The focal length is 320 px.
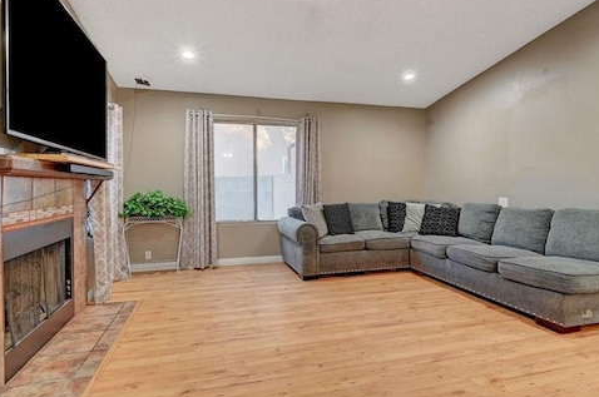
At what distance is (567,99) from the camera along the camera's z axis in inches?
128

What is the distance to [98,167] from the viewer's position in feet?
7.49

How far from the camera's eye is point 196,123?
4.37 m

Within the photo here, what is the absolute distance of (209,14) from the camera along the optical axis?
284cm

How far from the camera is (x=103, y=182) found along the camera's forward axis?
10.0 feet

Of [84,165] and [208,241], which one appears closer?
[84,165]

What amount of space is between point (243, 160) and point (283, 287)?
6.72ft

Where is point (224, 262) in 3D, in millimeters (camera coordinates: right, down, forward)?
(-1076, 911, 4609)

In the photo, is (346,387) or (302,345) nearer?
(346,387)

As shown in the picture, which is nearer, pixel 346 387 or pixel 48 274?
pixel 346 387

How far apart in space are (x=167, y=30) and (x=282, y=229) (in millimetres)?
2738

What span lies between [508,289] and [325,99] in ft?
11.2

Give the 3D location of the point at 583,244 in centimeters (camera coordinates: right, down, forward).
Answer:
(247, 40, 284)

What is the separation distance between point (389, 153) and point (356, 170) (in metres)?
0.68

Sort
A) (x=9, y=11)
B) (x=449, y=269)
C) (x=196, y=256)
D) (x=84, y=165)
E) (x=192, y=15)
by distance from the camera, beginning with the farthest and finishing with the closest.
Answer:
1. (x=196, y=256)
2. (x=449, y=269)
3. (x=192, y=15)
4. (x=84, y=165)
5. (x=9, y=11)

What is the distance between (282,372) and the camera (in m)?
1.94

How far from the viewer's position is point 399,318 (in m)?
2.75

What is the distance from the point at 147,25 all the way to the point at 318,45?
173cm

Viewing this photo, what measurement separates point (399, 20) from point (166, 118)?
318 centimetres

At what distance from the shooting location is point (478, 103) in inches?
173

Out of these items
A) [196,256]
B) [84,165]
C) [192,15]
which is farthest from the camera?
[196,256]

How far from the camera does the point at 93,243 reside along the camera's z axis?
10.3 ft

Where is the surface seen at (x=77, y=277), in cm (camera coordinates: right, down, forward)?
(-192, 68, 275)
